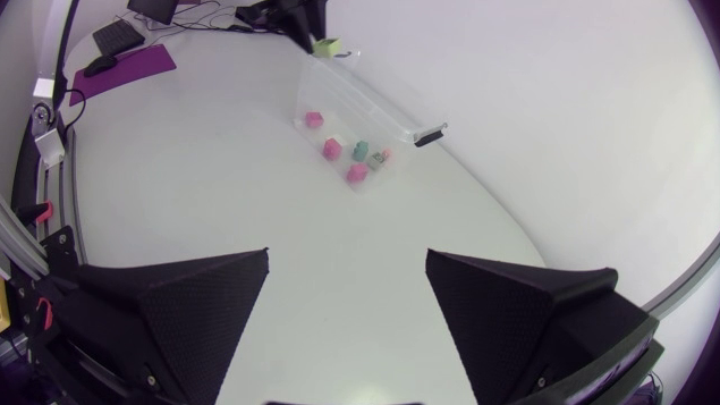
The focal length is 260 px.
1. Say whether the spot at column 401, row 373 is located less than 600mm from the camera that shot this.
yes
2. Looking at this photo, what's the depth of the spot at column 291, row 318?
about 306mm
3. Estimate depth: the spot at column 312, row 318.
about 317mm
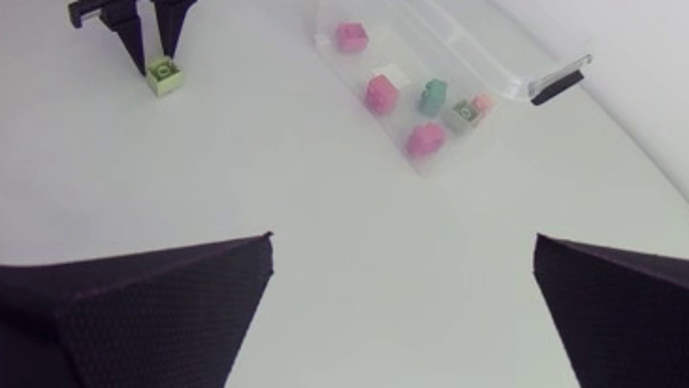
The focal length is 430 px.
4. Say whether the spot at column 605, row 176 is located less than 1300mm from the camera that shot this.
yes
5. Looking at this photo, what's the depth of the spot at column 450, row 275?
about 391mm
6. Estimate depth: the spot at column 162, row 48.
about 413mm
